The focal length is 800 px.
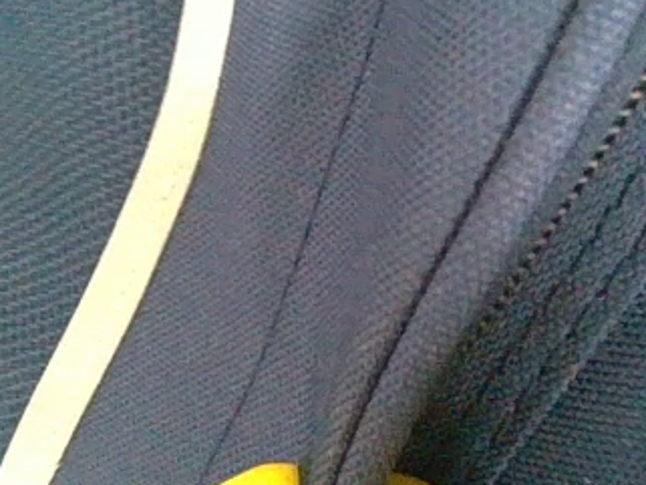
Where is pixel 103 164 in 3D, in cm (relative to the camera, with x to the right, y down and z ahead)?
(-3.4, -1.2, 12.1)

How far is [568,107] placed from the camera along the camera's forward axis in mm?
65

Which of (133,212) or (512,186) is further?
(133,212)

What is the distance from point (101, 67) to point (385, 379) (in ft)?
0.24

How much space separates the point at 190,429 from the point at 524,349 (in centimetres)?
5.5

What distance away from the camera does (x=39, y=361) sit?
12.8cm

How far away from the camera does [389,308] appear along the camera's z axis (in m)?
0.07

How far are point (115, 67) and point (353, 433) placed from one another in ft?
0.23

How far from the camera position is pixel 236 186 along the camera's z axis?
11.1cm

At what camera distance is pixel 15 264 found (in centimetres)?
12.6

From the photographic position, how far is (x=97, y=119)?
0.393 ft

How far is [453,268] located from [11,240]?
0.08m

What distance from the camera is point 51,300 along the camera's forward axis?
0.413 ft

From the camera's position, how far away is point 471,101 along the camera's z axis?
0.222 ft

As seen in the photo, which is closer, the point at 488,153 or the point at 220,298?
the point at 488,153

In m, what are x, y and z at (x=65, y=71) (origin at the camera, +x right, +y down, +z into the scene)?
(-0.039, -0.026, 0.120)

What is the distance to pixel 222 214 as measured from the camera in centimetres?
11.3

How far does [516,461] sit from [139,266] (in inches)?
2.45

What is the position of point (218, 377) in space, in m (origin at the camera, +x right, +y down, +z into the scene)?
(-0.015, 0.019, 0.114)

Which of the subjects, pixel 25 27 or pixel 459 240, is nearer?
pixel 459 240

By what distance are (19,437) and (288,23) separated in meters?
0.08
